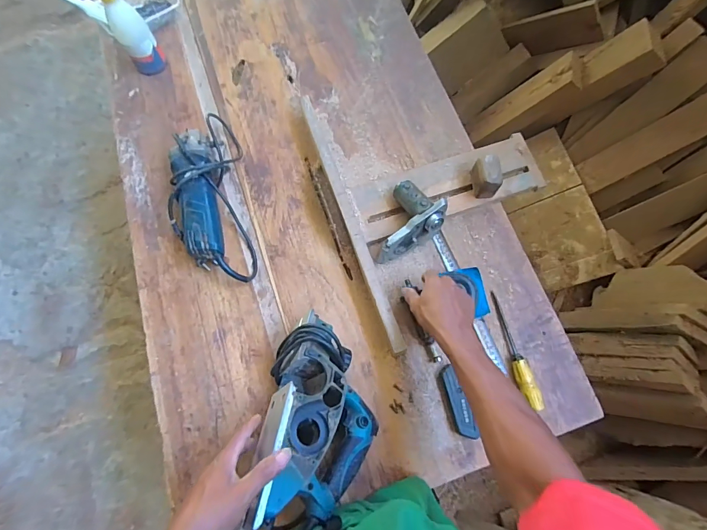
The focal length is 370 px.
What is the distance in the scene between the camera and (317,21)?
0.860 metres

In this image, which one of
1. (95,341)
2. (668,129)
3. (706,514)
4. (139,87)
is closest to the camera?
(139,87)

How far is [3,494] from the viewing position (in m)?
1.235

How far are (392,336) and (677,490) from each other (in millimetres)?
1041

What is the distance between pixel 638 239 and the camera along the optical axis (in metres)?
1.170

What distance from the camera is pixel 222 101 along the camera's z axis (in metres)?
0.795

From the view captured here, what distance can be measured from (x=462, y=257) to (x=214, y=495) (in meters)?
0.513

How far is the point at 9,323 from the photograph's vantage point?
1416mm

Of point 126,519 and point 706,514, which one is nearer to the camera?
point 706,514

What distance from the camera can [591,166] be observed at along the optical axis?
123.2cm

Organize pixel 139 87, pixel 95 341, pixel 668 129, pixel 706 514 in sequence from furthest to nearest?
1. pixel 95 341
2. pixel 668 129
3. pixel 706 514
4. pixel 139 87

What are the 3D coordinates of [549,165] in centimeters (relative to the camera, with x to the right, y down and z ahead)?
(71.3, -36.0, 126.9)

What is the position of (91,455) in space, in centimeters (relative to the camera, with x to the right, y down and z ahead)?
(-83.0, 60.4, 126.3)

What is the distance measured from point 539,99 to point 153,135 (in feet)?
3.933

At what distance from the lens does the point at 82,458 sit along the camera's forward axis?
1270 millimetres

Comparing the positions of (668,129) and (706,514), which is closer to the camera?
(706,514)

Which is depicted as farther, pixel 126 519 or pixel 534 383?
pixel 126 519

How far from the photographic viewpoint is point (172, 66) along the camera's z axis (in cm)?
81.5

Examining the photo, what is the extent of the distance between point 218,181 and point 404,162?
36.8 centimetres

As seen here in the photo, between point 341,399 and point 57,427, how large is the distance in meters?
1.284

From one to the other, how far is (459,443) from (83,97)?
1.977 meters

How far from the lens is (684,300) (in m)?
0.915

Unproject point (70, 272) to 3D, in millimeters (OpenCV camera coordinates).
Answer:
(-1048, 25, 1449)
